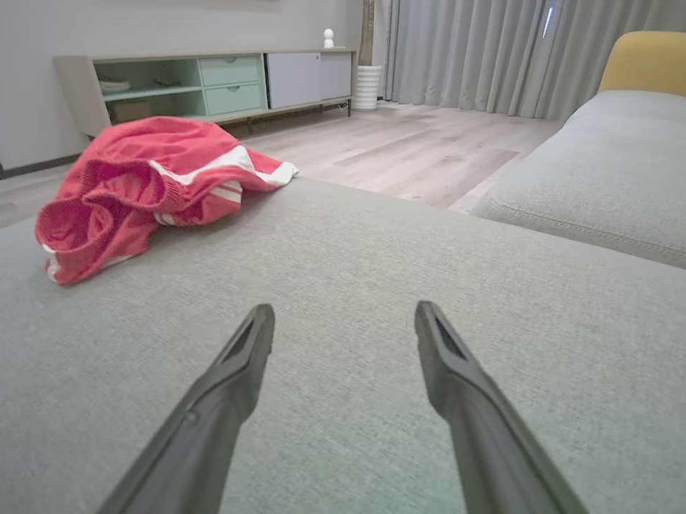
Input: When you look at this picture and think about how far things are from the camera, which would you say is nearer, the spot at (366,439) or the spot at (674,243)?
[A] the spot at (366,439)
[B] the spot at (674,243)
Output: A
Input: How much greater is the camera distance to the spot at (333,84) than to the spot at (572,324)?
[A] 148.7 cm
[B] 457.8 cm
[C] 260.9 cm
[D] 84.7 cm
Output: C
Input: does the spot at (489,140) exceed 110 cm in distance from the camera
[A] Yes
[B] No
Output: A
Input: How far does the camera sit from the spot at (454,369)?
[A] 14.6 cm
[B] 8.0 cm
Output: B
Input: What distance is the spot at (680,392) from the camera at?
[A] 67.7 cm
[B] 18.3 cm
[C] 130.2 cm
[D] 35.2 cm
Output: B
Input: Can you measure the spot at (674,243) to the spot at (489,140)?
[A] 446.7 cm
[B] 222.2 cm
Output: B
